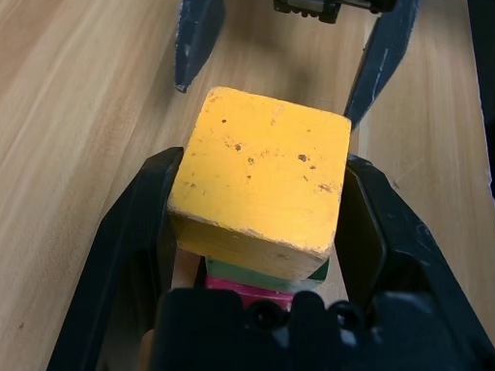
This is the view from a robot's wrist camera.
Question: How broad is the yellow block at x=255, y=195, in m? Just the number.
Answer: 0.040

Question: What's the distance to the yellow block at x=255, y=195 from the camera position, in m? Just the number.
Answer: 0.092

